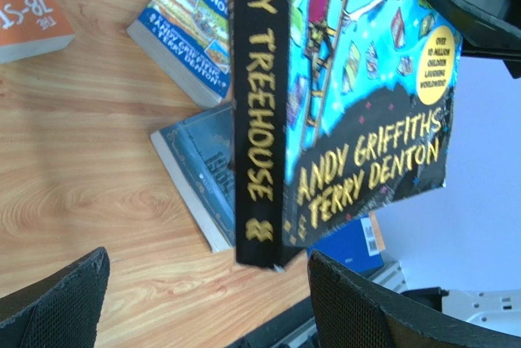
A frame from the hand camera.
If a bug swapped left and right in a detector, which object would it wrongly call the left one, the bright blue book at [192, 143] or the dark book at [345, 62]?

the dark book

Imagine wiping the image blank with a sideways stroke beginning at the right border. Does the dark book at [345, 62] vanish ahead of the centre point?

yes

